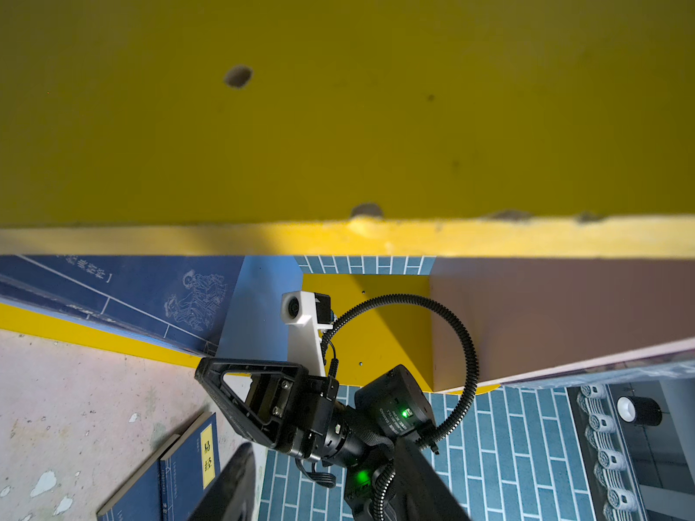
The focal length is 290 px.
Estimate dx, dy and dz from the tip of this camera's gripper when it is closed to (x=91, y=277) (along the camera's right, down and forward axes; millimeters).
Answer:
(-119, -50, 46)

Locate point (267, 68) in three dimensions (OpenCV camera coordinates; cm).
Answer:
(-1.8, -4.0, 6.8)

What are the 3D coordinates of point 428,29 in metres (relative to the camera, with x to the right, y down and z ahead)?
(0.017, -0.046, 0.068)

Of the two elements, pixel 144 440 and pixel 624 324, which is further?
pixel 144 440

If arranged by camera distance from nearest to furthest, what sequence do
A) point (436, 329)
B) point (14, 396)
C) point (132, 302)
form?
point (132, 302), point (14, 396), point (436, 329)

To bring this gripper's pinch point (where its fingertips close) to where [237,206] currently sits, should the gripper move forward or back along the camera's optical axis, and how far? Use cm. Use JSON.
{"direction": "back", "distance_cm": 3.6}

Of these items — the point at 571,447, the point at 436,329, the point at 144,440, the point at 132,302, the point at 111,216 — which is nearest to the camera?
the point at 111,216

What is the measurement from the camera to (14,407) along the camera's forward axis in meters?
0.22

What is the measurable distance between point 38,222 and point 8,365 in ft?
0.93

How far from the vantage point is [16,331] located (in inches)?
8.56

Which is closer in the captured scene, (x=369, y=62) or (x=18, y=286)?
(x=369, y=62)

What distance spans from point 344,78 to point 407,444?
9.3 cm

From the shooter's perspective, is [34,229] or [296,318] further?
[296,318]

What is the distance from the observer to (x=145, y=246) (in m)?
0.06

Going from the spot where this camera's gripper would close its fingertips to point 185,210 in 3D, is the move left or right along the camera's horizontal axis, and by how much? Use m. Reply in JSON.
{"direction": "left", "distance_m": 0.023}

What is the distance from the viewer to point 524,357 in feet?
0.64

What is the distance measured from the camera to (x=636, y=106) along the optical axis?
0.06 meters

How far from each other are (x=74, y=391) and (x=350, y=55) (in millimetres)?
380

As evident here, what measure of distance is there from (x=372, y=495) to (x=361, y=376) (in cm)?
25.5

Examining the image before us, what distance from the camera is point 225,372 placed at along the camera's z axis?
19.5 cm

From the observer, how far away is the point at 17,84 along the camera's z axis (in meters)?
0.07

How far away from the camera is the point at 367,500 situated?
25.0cm

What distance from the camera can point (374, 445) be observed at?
25.0cm

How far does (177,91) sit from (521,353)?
222mm

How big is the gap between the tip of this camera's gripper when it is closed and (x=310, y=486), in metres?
0.88

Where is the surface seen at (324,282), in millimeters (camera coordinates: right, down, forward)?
(-50, 45, 584)

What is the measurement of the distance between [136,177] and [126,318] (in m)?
0.14
